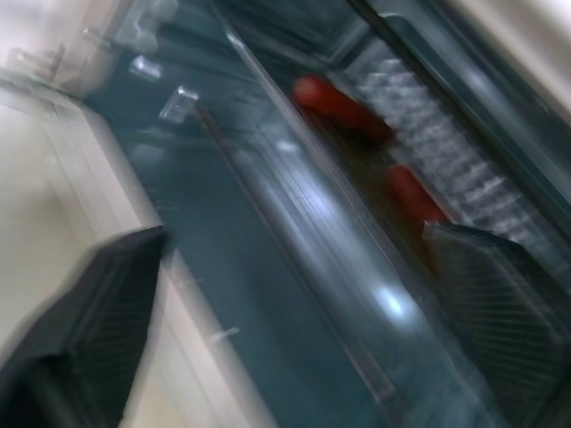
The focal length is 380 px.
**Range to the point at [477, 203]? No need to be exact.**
34 centimetres

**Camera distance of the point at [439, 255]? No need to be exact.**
9 centimetres

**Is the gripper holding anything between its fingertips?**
No, there is nothing gripped between the fingertips.

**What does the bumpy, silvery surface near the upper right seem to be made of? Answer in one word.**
Metal

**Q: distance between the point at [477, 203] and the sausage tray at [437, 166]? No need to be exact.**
5 centimetres

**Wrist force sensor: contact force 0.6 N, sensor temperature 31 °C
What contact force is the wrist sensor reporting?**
The wrist sensor is reporting a contact force of 0.6 N.

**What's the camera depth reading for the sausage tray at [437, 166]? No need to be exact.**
36 centimetres

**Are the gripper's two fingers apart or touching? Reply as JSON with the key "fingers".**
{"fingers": "apart"}

